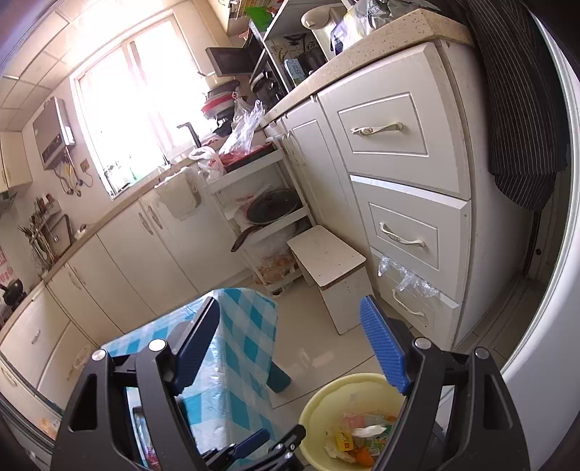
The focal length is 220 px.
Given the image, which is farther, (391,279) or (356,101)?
(391,279)

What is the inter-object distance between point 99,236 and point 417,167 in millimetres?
1461

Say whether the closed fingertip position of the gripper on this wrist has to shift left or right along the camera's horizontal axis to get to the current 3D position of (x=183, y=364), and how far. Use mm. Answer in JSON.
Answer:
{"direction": "left", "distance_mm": 42}

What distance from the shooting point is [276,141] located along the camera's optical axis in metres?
0.88

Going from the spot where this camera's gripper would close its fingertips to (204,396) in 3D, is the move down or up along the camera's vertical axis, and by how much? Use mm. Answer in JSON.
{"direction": "down", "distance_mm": 195}

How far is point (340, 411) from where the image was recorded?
1.247ft

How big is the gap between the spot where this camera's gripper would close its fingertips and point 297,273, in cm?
96.0

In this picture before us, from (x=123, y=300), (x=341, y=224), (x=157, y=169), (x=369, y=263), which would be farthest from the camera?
(x=157, y=169)

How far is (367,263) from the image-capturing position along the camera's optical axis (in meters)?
0.71

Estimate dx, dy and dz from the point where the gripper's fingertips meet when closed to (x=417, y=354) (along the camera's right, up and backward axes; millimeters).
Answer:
(47, -5, 63)

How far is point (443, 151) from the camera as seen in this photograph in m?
0.23

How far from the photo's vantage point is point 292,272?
3.522 feet

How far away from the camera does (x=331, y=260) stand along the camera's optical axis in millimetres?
727

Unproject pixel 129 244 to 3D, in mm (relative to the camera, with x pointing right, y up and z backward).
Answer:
(-906, -8, -1019)

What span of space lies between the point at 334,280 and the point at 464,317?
387mm

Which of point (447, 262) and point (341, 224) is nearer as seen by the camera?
point (447, 262)

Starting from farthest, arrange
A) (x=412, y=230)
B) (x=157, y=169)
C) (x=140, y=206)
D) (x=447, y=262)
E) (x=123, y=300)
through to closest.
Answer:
(x=157, y=169)
(x=123, y=300)
(x=140, y=206)
(x=412, y=230)
(x=447, y=262)

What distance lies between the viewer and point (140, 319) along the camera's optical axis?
1.19m

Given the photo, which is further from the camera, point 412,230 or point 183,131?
point 183,131

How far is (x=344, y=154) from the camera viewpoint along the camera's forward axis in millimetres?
497

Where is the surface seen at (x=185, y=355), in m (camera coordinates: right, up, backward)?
(-0.041, -0.044, -0.072)

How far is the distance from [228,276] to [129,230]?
64.3 cm

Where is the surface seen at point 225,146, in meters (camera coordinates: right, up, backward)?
(-0.286, 0.425, -0.884)

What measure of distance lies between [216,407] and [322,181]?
2.264ft

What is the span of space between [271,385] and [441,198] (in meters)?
0.70

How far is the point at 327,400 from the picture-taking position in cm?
36.8

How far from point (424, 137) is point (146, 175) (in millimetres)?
1769
